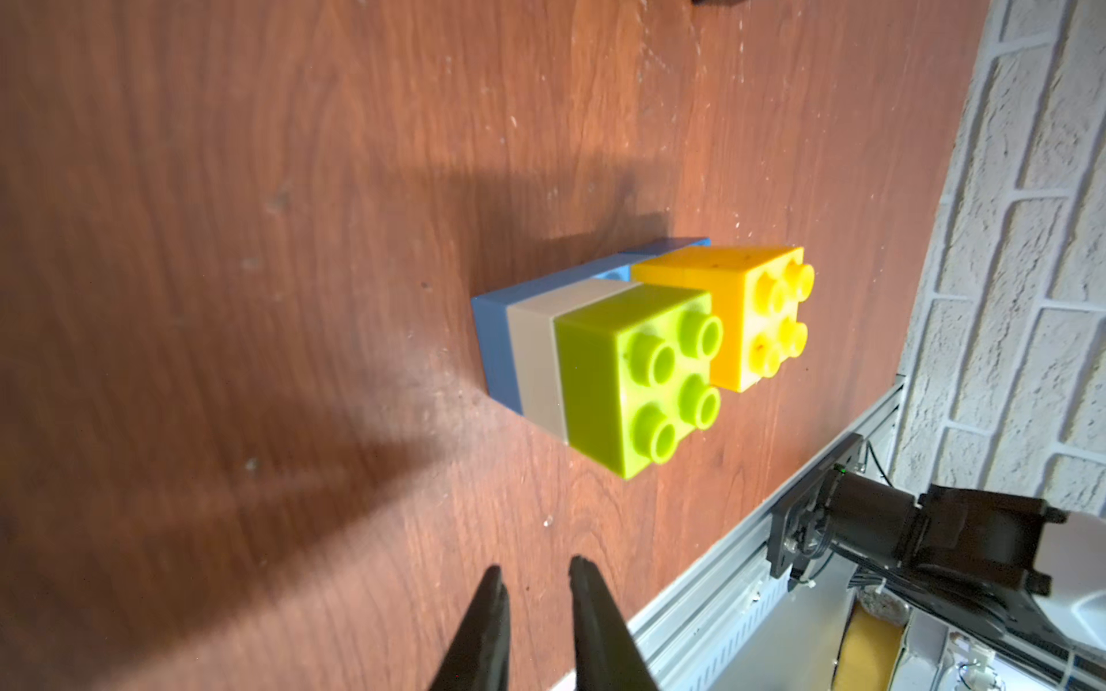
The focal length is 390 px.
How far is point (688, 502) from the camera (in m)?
0.221
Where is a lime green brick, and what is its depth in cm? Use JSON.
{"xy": [639, 344], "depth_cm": 8.0}
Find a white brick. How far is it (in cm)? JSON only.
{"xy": [1000, 300], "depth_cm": 45.3}
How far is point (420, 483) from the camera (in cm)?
11.6
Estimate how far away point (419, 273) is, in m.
0.102
